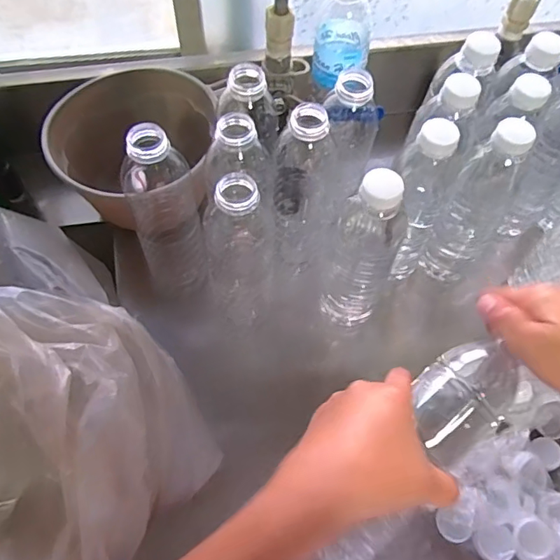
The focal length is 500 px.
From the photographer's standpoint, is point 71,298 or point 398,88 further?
point 398,88

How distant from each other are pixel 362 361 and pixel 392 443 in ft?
0.782

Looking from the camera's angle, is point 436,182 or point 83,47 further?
point 83,47

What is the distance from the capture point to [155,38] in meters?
0.687

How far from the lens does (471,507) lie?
43.2 centimetres

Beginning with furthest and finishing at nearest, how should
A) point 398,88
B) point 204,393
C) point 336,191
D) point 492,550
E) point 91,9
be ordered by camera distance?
point 398,88
point 91,9
point 204,393
point 336,191
point 492,550

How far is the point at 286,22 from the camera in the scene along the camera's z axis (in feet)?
1.540

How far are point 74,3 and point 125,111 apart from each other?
171mm

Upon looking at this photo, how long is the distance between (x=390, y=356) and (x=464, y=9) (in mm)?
478

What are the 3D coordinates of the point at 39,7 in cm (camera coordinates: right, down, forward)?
(-29.4, -33.2, 63.5)

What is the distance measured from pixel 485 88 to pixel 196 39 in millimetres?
369

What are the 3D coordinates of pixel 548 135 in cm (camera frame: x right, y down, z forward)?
(27.2, -14.6, 51.4)

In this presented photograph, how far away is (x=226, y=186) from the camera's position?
0.377m

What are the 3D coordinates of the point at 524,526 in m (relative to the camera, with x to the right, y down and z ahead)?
(0.214, 0.216, 0.427)

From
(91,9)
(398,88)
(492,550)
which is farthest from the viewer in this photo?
(398,88)

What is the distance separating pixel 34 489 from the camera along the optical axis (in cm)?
38.5

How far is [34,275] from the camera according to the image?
0.437m

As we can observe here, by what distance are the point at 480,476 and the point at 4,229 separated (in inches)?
18.89

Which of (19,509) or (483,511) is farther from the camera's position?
(483,511)

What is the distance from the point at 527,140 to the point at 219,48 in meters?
0.447

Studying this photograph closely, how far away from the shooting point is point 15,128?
1.870ft

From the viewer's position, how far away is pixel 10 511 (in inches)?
14.91

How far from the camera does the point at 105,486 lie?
37.3cm
